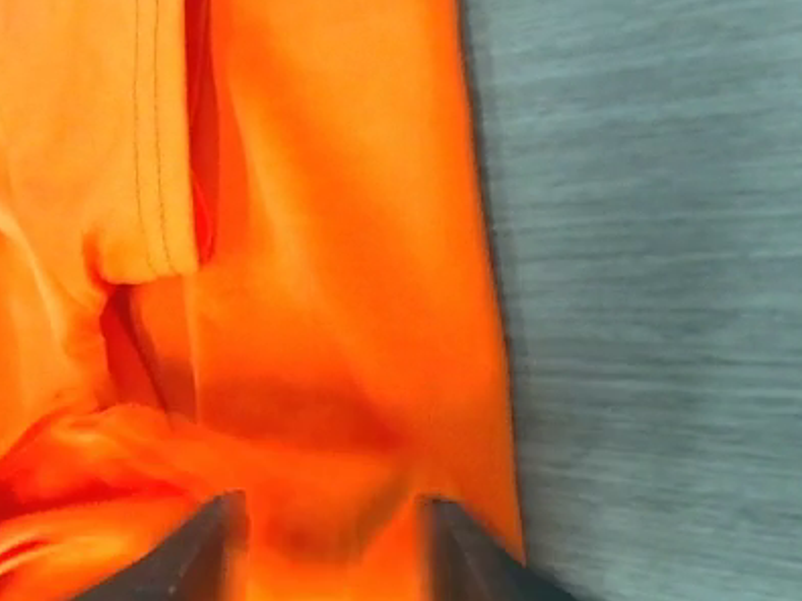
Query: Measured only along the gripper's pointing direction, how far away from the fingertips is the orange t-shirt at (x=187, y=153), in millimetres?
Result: 91 millimetres
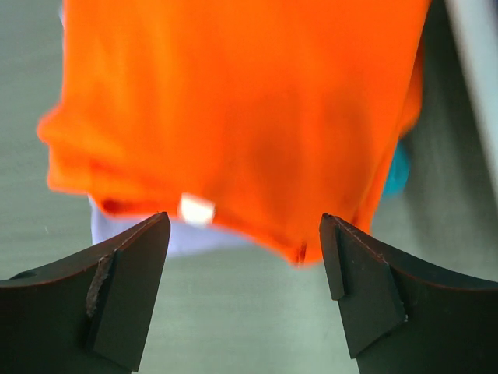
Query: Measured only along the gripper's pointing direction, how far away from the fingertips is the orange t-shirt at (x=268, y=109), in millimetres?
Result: 64 millimetres
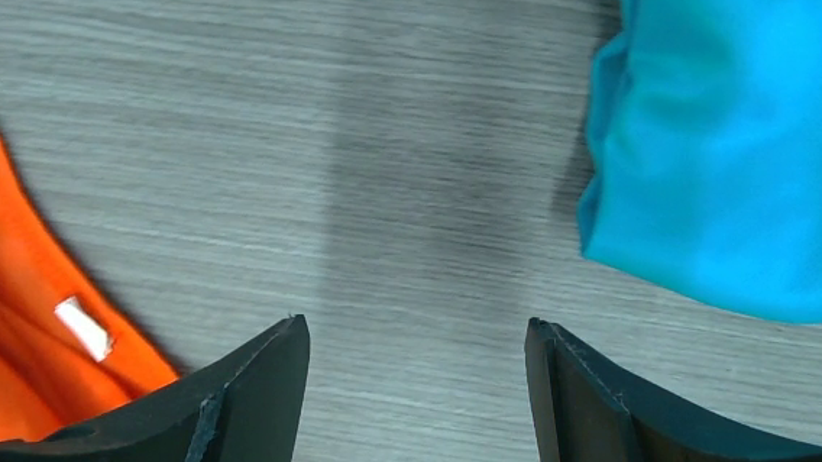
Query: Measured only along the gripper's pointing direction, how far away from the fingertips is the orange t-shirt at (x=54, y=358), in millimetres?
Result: 29 millimetres
